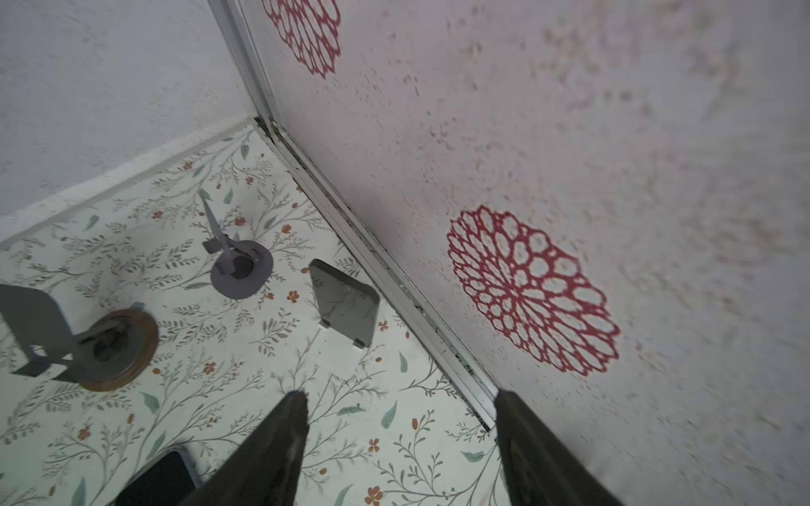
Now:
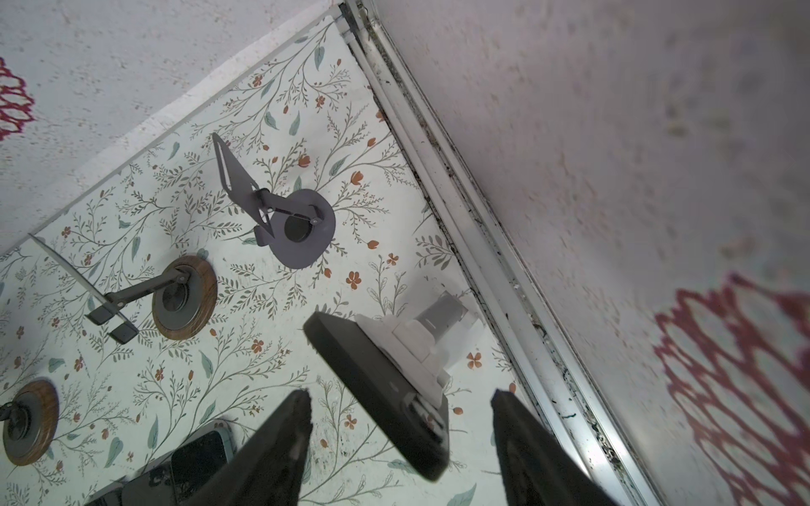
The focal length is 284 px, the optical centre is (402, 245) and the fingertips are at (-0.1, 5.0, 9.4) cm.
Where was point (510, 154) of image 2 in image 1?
[384, 202]
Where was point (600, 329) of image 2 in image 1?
[440, 283]
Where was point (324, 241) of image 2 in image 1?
[265, 274]
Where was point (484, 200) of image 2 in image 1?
[374, 237]
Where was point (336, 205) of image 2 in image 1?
[272, 248]
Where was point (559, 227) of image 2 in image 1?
[411, 232]
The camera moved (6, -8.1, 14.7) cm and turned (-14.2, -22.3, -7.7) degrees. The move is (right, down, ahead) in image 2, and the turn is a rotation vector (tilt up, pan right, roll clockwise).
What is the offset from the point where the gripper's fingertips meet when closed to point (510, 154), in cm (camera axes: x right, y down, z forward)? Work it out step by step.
Match in image 1: (384, 202)
Lens distortion: small
Corrected for the turn = (384, 202) rotated by (14.2, 22.3, 7.7) degrees = (514, 126)
Disparity in y = 126 - 154 = -28 px
Pixels from centre = 126 - 245 = -119 px
Depth = (focal length * move down - pixels from centre * move ahead) / disparity = (284 * (-8.1) - (-119) * 14.7) / (-28) = (-2300.4 - (-1749.3)) / (-28) = -551.1 / (-28) = 19.7 cm
Right of the camera: about 7.5 cm
Down from the camera: about -5.8 cm
From the fingertips = (right, down, depth) - fingertips = (7.5, -5.8, 19.7) - (-0.1, 5.0, 9.4) = (7.6, -10.8, 10.3) cm
If I closed now, would that point be between the fingertips? no
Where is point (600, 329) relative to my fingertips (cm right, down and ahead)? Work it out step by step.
Match in image 1: (440, 283)
Lens distortion: small
Corrected for the turn = (440, 283) rotated by (14.2, 22.3, 7.7) degrees = (564, 226)
Disparity in y = 226 - 329 = -103 px
Pixels from centre = 226 - 245 = -19 px
Depth = (focal length * move down - pixels from centre * move ahead) / disparity = (284 * (-8.1) - (-19) * 14.7) / (-103) = (-2300.4 - (-279.3)) / (-103) = -2021.1 / (-103) = 19.6 cm
Right of the camera: about 13.7 cm
Down from the camera: about 5.5 cm
From the fingertips = (right, down, depth) - fingertips = (13.7, 5.5, 19.6) - (-0.1, 5.0, 9.4) = (13.8, 0.5, 10.2) cm
If I closed now, would that point be between the fingertips? no
